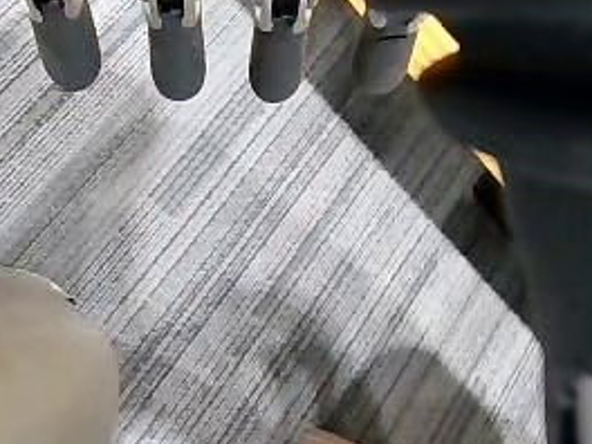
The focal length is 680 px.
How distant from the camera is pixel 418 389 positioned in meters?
0.64

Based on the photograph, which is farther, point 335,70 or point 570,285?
point 335,70

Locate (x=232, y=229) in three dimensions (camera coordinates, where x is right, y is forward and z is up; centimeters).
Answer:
(-5.3, 55.8, -0.6)

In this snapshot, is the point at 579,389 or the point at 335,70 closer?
the point at 579,389

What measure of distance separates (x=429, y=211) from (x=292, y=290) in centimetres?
16.0

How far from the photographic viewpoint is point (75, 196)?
50.1 centimetres

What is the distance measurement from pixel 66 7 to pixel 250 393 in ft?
1.50

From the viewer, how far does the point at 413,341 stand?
2.093 ft

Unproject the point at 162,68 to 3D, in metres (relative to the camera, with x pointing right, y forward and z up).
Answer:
(-0.035, 0.175, 0.040)

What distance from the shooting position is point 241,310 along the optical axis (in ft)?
1.83

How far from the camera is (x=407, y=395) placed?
63.2 centimetres

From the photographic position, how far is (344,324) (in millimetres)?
604

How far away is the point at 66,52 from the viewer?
6.29 inches

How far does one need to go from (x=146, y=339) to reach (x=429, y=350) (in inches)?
10.60

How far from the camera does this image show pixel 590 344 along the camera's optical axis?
2.43 inches

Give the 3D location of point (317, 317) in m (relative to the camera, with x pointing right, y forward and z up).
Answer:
(0.018, 0.592, -0.081)

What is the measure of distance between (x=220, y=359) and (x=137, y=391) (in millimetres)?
70

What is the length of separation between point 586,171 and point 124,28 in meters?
0.52

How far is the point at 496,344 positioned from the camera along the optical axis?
68.5 centimetres

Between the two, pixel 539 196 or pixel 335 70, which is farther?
pixel 335 70

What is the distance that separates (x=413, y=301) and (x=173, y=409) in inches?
9.49
